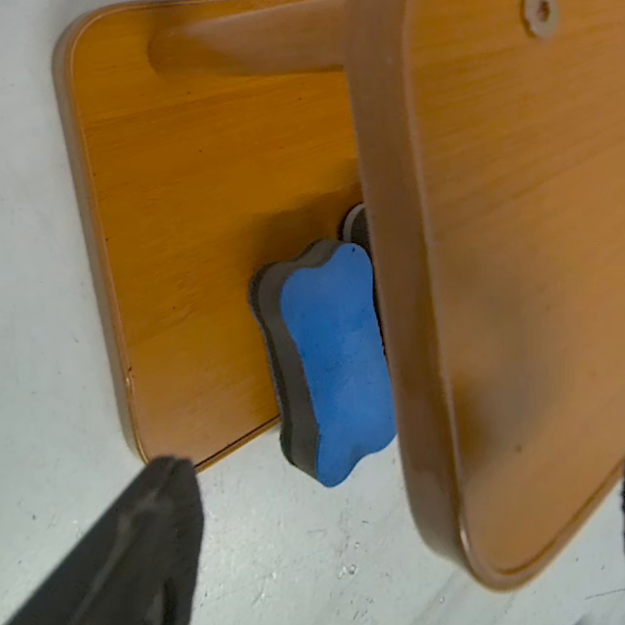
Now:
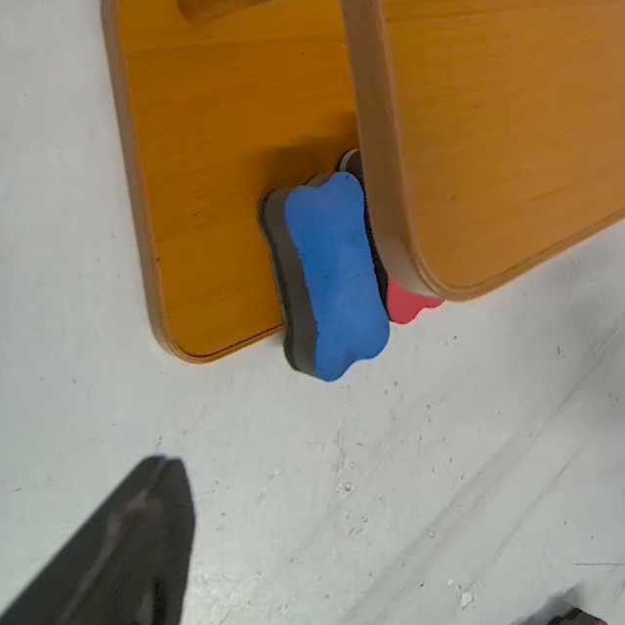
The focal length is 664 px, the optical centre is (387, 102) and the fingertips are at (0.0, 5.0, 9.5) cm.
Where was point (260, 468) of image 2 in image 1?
[254, 569]
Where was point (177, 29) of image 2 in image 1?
[148, 87]
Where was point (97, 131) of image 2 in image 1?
[53, 219]
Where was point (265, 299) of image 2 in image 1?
[258, 391]
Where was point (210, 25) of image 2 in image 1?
[188, 80]
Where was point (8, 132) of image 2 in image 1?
out of view
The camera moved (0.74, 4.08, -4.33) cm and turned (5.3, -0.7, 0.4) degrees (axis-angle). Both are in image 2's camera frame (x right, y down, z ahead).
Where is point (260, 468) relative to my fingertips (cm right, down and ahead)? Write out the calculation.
Match in image 1: (254, 569)
Lens distortion: small
Corrected for the turn = (254, 569) rotated by (-5.3, 0.7, -0.4) degrees = (257, 667)
Parallax in y = 667 - 468 = 199 px
Pixels from centre = 667 - 102 = 565 px
Depth = (focal length · move down - pixels from centre · move ahead) / parallax = (664 · 4.08 - 565 · (-4.33)) / 199 = (2709.12 - (-2446.45)) / 199 = 5155.57 / 199 = 25.9 cm
Right of the camera ≈ -5.0 cm
Down from the camera ≈ 13.4 cm
From the fingertips = (right, down, depth) - fingertips = (-5.0, 13.4, 25.9) - (0.0, 5.0, 9.5) = (-5.0, 8.4, 16.4) cm
Between the fingers? no
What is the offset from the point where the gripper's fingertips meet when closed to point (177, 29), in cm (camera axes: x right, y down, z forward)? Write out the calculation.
Match in image 1: (148, 87)
Lens distortion: small
Corrected for the turn = (148, 87) rotated by (-5.3, 0.7, -0.4) degrees = (157, 150)
Parallax in y = 150 - 29 = 121 px
Pixels from centre = 150 - 102 = 48 px
Depth = (focal length · move down - pixels from centre · move ahead) / parallax = (664 · 4.08 - 48 · (-4.33)) / 121 = (2709.12 - (-207.84)) / 121 = 2916.96 / 121 = 24.1 cm
Right of the camera ≈ -7.6 cm
Down from the camera ≈ -2.5 cm
From the fingertips = (right, down, depth) - fingertips = (-7.6, -2.5, 24.1) - (0.0, 5.0, 9.5) = (-7.6, -7.5, 14.6) cm
Between the fingers? no
